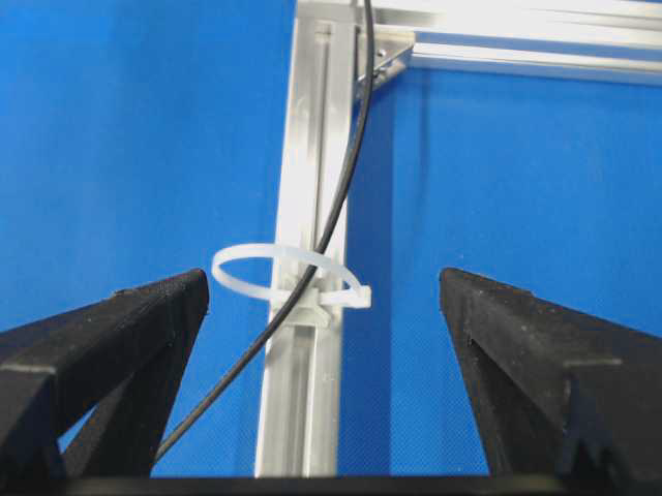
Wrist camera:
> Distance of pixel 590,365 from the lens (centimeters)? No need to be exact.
Close to 9 centimeters.
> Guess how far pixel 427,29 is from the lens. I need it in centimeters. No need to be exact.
Somewhere near 34 centimeters.
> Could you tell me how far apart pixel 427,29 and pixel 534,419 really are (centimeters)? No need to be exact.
Estimated: 26 centimeters.
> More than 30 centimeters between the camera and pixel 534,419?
No
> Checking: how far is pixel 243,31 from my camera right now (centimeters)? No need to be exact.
Roughly 36 centimeters from the viewpoint.
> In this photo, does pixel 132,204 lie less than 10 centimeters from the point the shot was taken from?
No
